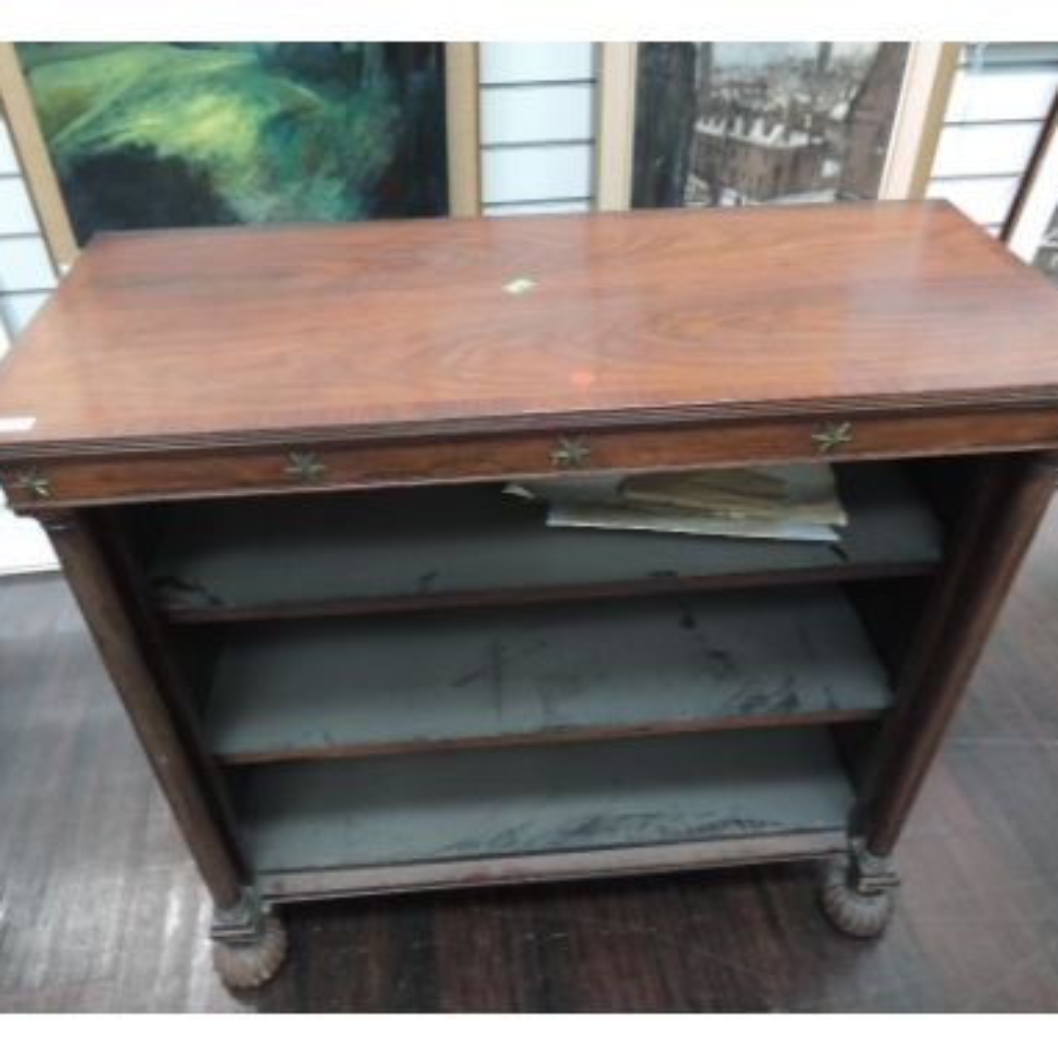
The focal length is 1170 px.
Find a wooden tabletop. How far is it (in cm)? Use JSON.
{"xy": [533, 328], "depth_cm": 112.6}
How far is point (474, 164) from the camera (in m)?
1.59
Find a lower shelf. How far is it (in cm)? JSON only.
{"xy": [544, 812], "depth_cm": 144.5}
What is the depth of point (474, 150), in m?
1.58
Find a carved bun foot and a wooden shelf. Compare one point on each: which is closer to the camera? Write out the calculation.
Carved bun foot: pixel (859, 895), depth ≈ 145.5 cm
Wooden shelf: pixel (491, 552), depth ≈ 121.3 cm
Depths: 121.3 < 145.5
Answer: wooden shelf
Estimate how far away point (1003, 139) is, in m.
1.78
